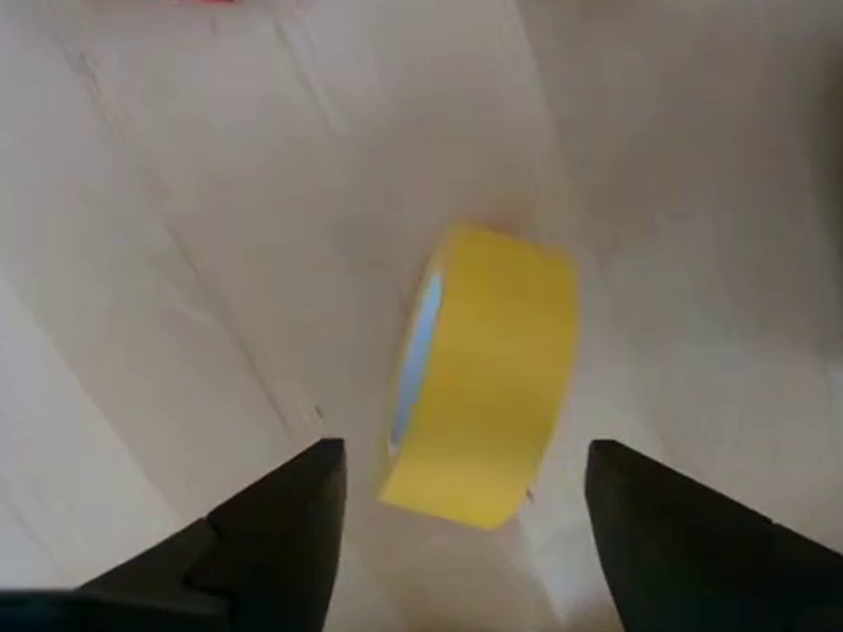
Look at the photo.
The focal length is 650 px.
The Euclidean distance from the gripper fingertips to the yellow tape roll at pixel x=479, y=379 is 0.015 m.
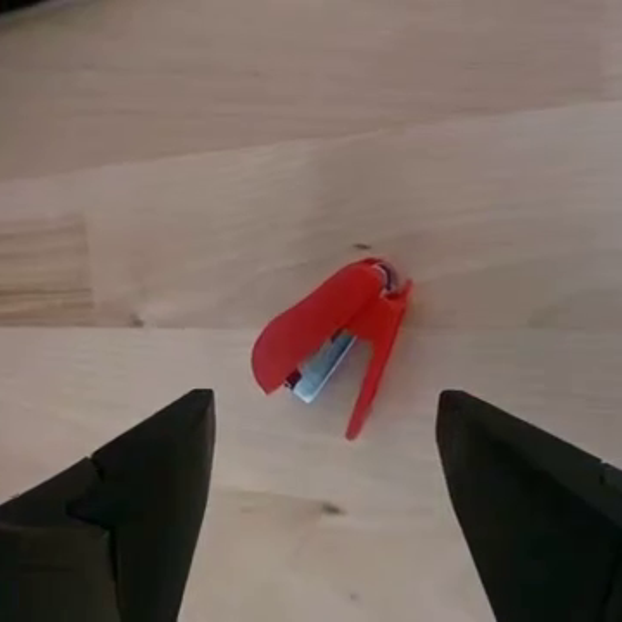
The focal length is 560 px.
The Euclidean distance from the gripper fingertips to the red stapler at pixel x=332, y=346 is 0.027 m.
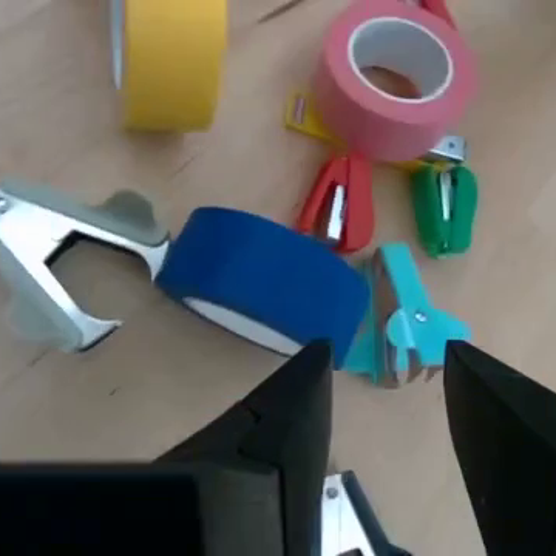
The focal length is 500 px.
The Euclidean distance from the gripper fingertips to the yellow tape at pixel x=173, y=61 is 0.099 m.
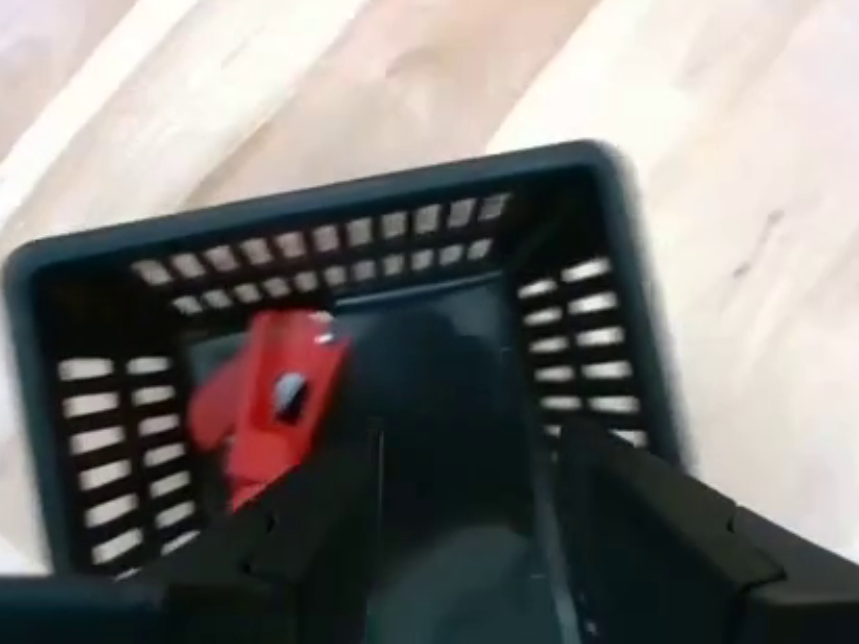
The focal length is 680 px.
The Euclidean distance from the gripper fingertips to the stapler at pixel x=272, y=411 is 0.055 m.
